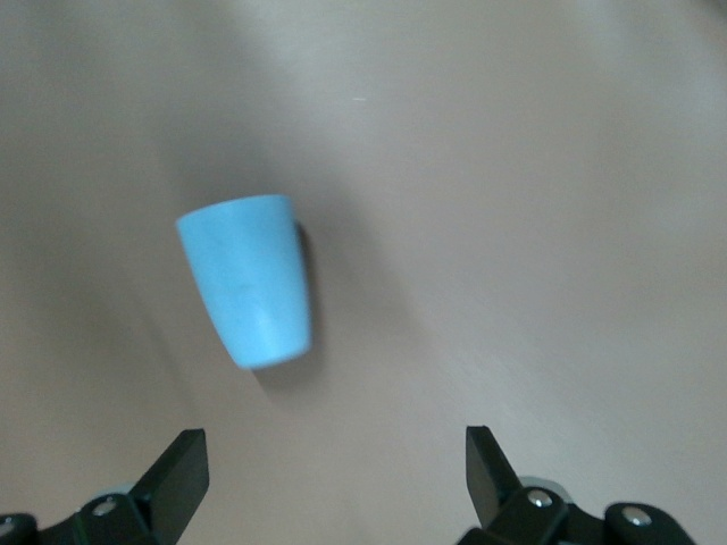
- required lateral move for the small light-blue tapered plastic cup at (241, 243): Left.
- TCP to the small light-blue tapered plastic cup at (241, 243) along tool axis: 0.110 m.
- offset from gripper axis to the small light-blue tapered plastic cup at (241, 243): Left by 0.063 m and up by 0.066 m.
